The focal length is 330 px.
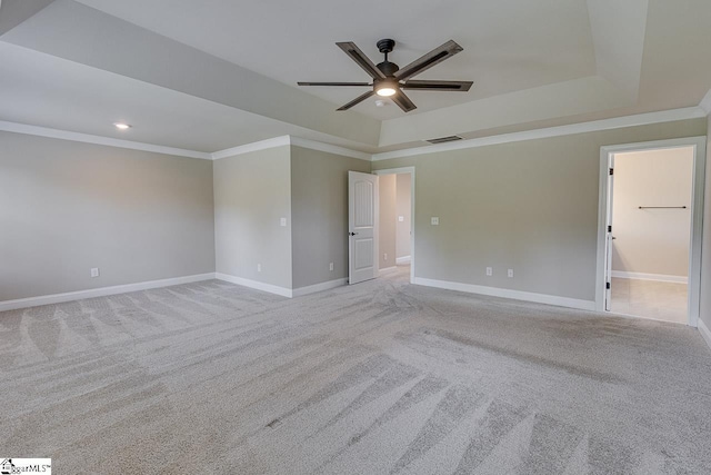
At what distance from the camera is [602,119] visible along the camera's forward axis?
13.4 feet

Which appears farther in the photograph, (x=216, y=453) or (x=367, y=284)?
(x=367, y=284)

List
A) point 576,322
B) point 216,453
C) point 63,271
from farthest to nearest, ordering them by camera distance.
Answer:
1. point 63,271
2. point 576,322
3. point 216,453

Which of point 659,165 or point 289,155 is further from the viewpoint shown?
point 659,165

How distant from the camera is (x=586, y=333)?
11.5 ft

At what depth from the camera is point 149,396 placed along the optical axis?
233 centimetres

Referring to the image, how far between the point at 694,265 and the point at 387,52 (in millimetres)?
4116

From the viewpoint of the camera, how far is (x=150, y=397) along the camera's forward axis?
7.59 ft

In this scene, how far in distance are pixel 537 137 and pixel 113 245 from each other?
21.9 ft

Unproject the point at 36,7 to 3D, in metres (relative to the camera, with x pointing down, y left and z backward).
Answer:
(-1.60, 2.22, -2.28)

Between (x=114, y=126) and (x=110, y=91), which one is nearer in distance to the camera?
(x=110, y=91)

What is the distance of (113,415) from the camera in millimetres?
2107

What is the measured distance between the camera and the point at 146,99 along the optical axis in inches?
134

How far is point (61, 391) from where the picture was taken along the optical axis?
2391 mm

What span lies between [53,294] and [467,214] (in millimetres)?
6331

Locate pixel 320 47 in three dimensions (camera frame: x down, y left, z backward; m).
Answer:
(-1.74, 0.32, -3.00)

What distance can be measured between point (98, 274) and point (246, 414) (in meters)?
4.52

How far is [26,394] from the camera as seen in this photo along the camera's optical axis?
2.34 meters

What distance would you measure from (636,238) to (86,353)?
866 centimetres

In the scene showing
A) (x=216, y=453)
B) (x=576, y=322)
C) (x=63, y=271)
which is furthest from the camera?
(x=63, y=271)

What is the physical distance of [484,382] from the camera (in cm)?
251

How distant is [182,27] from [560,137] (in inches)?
180

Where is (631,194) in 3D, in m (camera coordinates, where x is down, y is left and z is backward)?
(-0.84, -5.37, -6.37)
